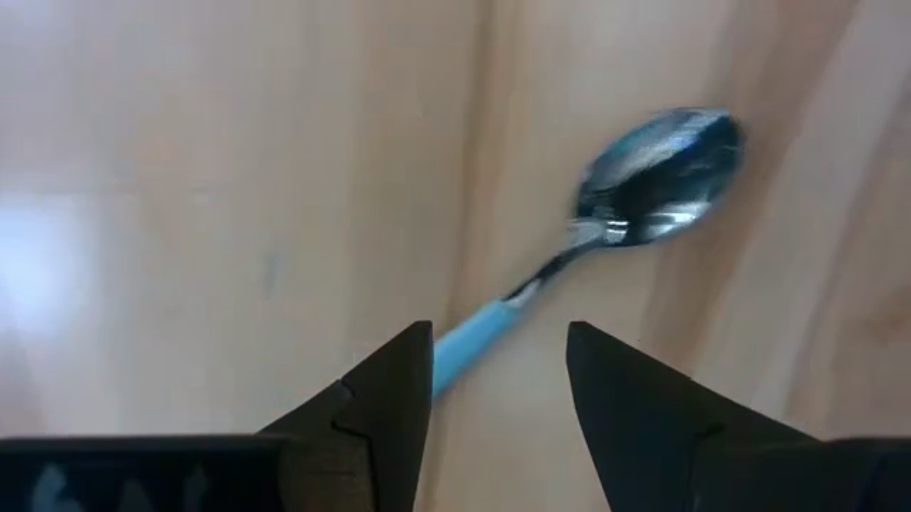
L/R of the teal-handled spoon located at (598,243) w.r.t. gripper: Right
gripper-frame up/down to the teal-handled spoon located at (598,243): Up 1.6cm
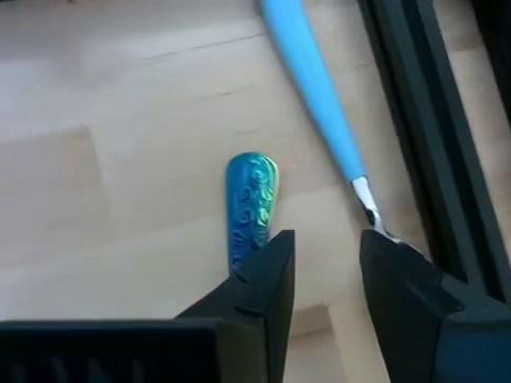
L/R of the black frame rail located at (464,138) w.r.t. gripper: Right
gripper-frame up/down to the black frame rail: Up 2.6cm
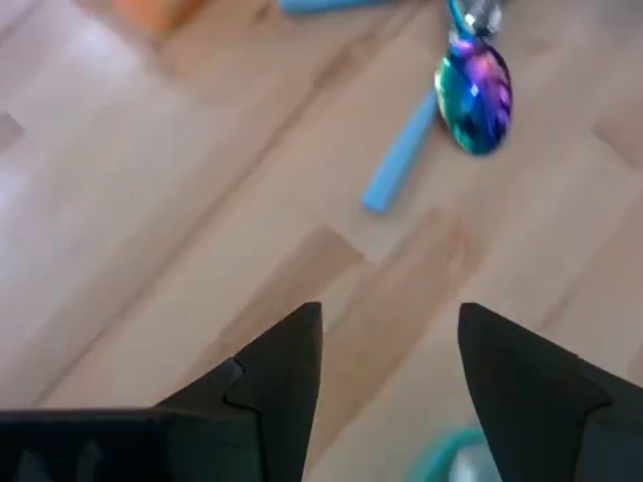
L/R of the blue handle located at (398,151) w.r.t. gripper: Right
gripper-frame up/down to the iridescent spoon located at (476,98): Up 5.0cm
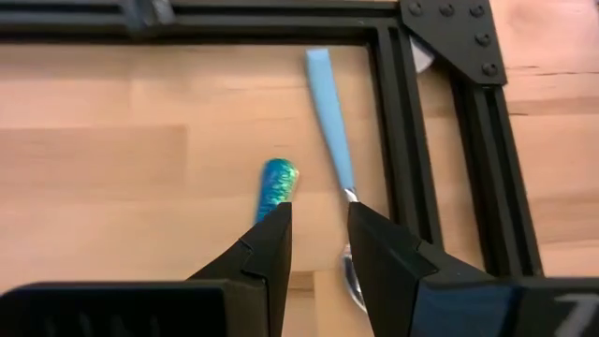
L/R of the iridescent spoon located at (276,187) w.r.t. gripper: Left
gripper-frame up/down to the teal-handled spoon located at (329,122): Up 1.6cm
